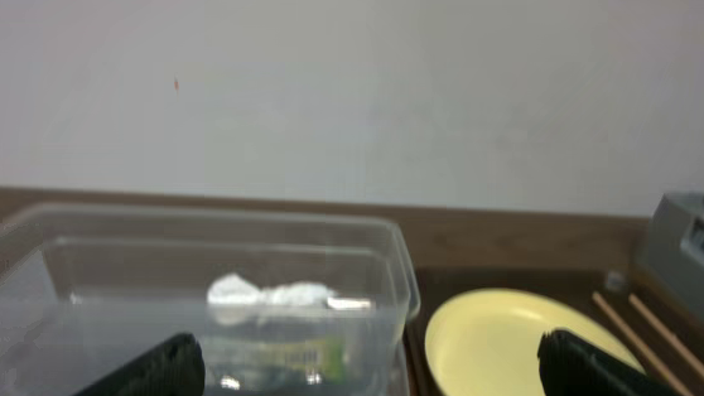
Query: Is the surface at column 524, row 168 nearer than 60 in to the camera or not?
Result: yes
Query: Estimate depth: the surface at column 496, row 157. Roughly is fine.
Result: 24 in
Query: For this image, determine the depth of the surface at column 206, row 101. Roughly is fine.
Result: 23 in
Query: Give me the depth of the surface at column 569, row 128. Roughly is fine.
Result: 24 in
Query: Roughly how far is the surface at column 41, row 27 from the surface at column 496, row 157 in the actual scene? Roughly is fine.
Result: 25 in
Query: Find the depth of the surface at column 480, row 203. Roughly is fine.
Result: 26 in
